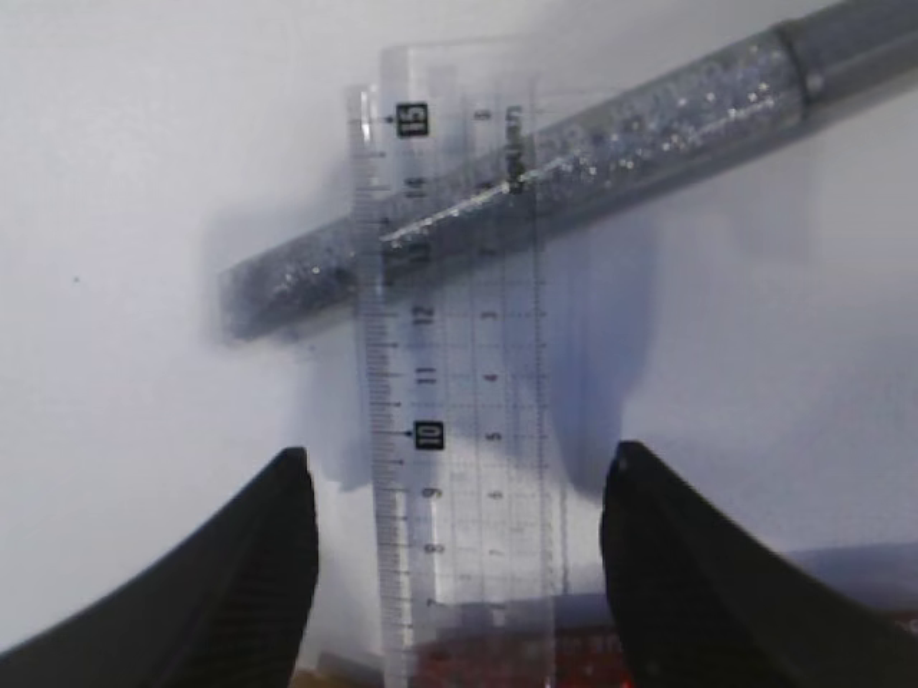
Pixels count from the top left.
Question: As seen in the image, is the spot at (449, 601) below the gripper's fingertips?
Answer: Yes.

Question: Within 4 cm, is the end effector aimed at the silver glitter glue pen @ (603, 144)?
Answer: No.

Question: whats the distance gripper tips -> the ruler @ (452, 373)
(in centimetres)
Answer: 1.9

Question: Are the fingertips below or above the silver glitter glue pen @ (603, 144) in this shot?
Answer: Below.

